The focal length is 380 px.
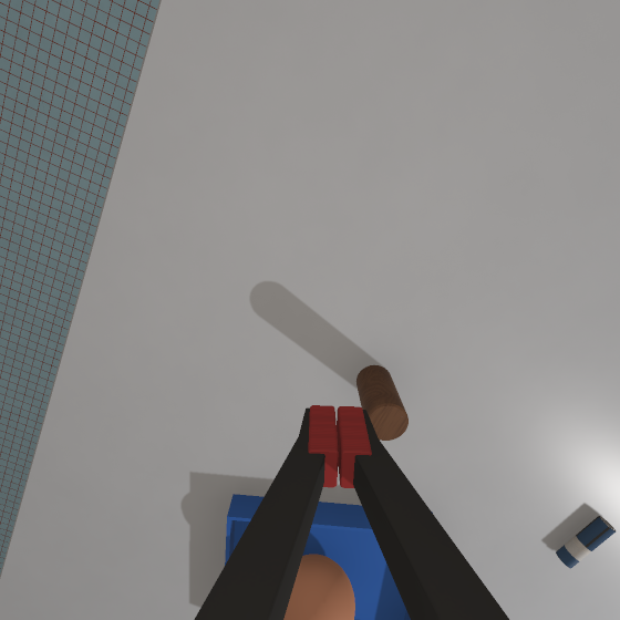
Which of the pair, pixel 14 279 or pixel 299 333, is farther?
pixel 14 279

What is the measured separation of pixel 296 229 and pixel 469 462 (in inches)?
9.16

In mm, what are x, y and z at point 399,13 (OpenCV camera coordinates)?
(51, -171, 217)

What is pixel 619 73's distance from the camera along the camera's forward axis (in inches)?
8.85

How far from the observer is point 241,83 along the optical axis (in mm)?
228

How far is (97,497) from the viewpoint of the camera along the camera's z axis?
321 millimetres

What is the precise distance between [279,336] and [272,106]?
5.95 inches

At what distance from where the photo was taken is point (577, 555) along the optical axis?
317 mm

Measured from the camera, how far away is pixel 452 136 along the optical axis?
0.236 m

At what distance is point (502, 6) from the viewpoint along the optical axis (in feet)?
0.707

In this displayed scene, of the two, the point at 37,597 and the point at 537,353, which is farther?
the point at 37,597

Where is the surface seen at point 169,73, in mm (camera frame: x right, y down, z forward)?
(-85, -143, 227)

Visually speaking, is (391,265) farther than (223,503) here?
No

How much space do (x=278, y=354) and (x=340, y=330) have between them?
0.163 feet

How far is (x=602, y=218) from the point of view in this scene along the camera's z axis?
24.9 cm

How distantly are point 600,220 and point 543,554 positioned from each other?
0.289 meters

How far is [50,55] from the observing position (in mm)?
948
